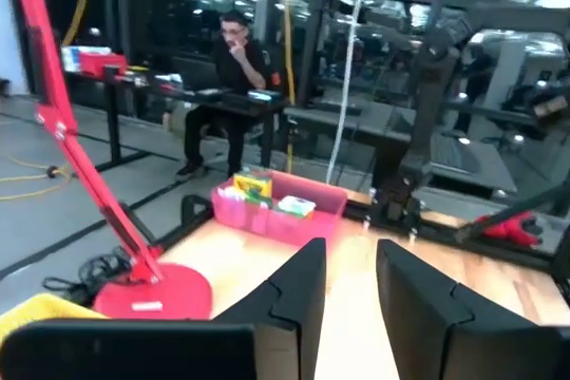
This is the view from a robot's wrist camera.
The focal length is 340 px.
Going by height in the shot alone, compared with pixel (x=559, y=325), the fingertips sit higher.
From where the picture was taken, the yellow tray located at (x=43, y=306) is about 39.0 cm away.
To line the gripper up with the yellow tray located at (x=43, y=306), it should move 32.7 cm to the left and 20.0 cm down.
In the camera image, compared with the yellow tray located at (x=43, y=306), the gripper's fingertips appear higher.
